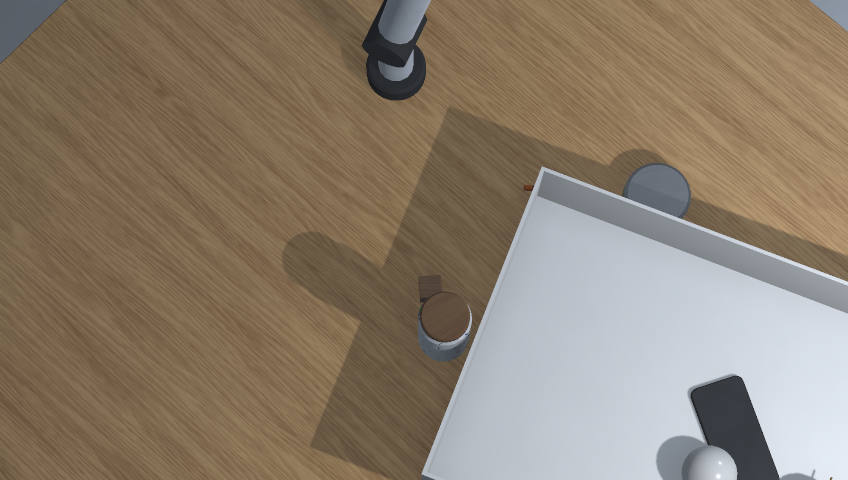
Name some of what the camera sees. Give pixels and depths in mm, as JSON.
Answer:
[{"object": "jar", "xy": [444, 326], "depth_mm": 1831}]

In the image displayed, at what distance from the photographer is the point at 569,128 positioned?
80.35 inches

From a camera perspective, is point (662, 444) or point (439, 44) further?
point (439, 44)

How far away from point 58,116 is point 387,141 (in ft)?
1.415

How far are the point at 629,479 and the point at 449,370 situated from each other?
0.854 feet

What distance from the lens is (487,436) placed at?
194.5cm

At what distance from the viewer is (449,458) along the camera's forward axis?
193.8cm

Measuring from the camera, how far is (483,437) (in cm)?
194.5

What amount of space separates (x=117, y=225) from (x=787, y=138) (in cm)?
87.6

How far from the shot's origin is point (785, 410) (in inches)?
76.90

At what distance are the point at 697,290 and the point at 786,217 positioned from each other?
153 mm

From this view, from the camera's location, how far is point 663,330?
6.484 feet

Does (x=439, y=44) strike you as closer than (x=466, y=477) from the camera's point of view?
No

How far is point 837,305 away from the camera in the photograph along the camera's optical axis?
196.5cm

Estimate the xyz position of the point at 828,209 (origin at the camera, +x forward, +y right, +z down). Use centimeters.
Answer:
(201.7, 52.2, -3.9)

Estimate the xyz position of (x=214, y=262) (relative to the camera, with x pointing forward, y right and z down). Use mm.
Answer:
(1998, -268, 29)

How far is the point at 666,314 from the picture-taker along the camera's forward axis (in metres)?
1.981
